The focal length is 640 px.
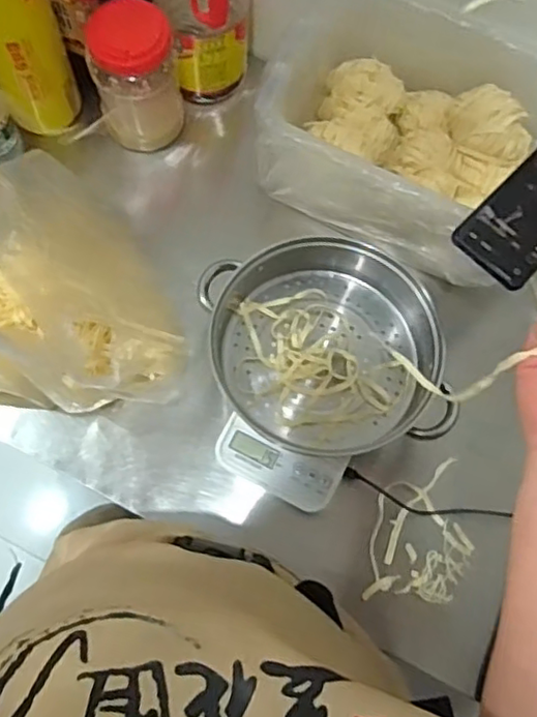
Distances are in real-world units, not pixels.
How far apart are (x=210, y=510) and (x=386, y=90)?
0.52 m

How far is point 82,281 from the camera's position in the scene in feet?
1.87

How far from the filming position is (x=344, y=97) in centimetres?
71.4

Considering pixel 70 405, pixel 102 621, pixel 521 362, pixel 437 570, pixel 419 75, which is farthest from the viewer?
pixel 419 75

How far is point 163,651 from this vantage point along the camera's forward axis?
322 mm

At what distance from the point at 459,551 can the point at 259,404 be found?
0.26 m

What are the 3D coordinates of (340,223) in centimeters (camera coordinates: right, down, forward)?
(8.0, -15.0, 70.4)

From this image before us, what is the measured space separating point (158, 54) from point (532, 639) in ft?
2.10

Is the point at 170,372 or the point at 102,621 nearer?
the point at 102,621

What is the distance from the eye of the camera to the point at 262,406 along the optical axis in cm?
68.2

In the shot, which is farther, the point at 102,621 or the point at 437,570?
the point at 437,570

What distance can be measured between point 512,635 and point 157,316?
0.44m

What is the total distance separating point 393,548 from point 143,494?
269mm

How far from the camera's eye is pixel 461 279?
695 mm

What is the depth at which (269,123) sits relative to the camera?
0.62m

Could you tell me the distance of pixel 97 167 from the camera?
86.7cm

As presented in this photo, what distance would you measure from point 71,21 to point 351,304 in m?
0.46

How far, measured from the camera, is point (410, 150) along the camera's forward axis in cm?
70.4

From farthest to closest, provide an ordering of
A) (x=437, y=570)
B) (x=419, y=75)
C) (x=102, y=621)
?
(x=419, y=75) → (x=437, y=570) → (x=102, y=621)

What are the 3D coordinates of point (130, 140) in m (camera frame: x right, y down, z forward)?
(-0.177, -0.282, 0.806)

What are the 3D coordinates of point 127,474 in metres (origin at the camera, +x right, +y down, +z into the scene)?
(-0.152, 0.124, 0.688)

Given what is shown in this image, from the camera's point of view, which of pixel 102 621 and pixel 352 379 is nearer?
pixel 102 621

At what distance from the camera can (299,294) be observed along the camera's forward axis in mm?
724
